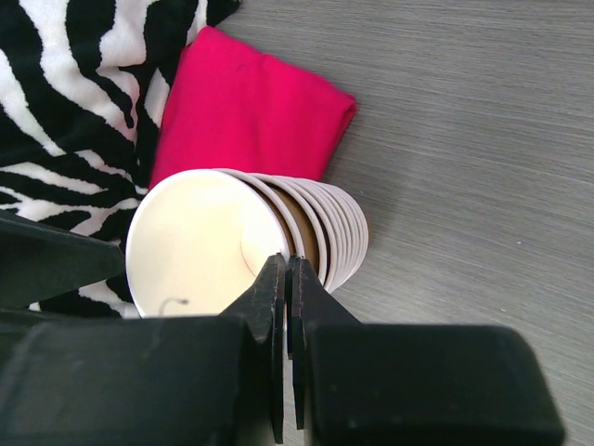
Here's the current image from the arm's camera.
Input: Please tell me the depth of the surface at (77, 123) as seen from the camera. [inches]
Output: 15.1 in
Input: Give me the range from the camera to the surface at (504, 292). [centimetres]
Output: 33.5 cm
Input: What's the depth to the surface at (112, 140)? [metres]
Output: 0.407 m
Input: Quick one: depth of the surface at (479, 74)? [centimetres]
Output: 34.4 cm
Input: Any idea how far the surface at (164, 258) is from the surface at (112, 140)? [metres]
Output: 0.284 m
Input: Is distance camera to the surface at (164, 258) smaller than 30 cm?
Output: yes
